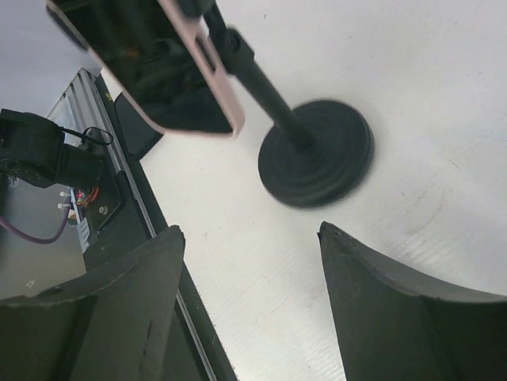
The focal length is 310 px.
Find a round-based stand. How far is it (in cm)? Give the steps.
Position in the image: (309, 178)
Edges: (270, 193), (362, 117)
Apparent span = √((362 - 270)² + (193 - 117)²) = 119 px
Physical span ≈ 11.0 cm
Depth = focal length · physical span / apparent span = 310 · 11.0 / 119 = 28.7 cm
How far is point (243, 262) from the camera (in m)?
0.322
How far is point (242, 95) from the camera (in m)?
0.386
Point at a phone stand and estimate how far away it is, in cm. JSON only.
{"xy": [315, 154], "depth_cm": 29.0}
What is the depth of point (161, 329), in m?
0.113
